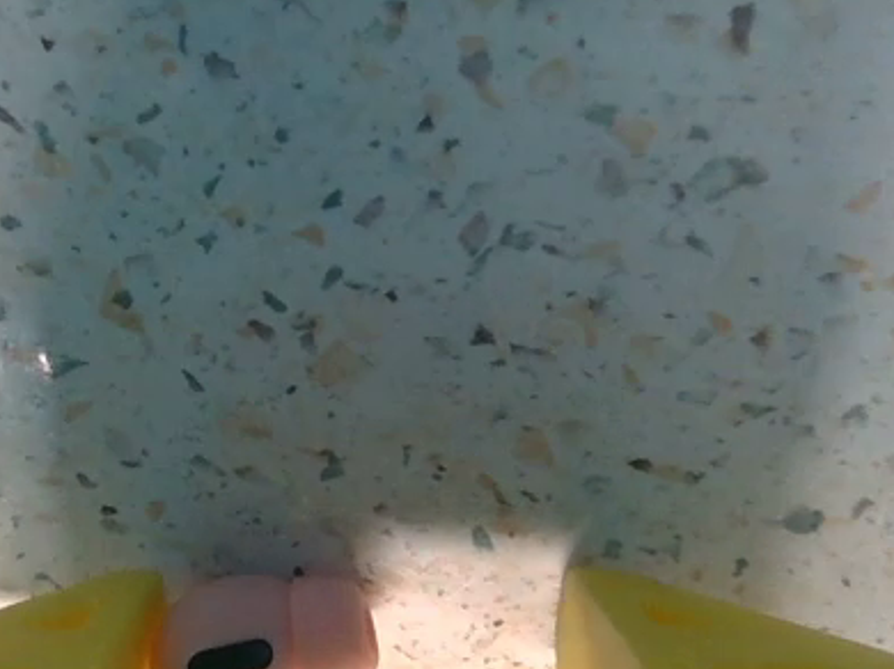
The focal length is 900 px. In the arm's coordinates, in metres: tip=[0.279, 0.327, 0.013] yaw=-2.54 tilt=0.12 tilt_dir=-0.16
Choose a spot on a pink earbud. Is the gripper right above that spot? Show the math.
Pink earbud: at (260, 649)
Spot straight below the gripper: (362, 615)
Gap right in the image ≈ -0.009 m
Gap up in the image ≈ 0.003 m
Image right, in the arm's axes = (cos(yaw), sin(yaw)) = (cos(-2.54), sin(-2.54)) = (-0.824, -0.566)
Image up, in the arm's axes = (-sin(yaw), cos(yaw)) = (0.566, -0.824)
Move = gap right · image right + gap up · image up = -0.009 · (-0.824, -0.566) + 0.003 · (0.566, -0.824) = (0.009, 0.003) m
New position = tip + move = (0.279, 0.327) + (0.009, 0.003) = (0.288, 0.330) m
Distance to move = √(0.009² + 0.003²) = 0.009 m
Lined up (within 0.02 m)? 0.009 < 0.02, so yes
